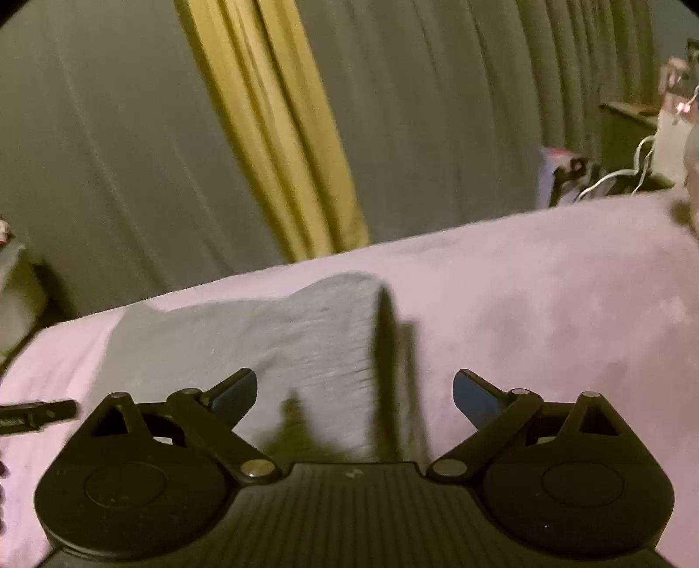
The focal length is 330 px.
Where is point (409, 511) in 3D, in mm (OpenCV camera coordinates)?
(9, 37, 47)

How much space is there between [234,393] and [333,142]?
1.00 metres

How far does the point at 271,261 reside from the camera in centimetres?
118.6

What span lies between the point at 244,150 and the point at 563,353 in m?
1.01

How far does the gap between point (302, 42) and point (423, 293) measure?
85.8 centimetres

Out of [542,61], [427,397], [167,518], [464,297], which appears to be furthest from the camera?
[542,61]

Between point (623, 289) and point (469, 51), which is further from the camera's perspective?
point (469, 51)

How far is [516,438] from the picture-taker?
65mm

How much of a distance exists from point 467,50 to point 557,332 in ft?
3.13

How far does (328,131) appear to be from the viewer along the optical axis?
2.997 ft

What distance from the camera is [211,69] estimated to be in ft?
2.32

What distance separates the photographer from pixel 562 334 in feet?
0.87

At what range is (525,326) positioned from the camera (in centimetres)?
28.5

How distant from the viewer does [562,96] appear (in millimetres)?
808

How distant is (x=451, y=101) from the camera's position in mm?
865

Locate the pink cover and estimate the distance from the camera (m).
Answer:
[546,306], 0.294 m

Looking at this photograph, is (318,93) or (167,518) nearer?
(167,518)

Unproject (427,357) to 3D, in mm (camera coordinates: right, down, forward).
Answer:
(66, 55, 293)
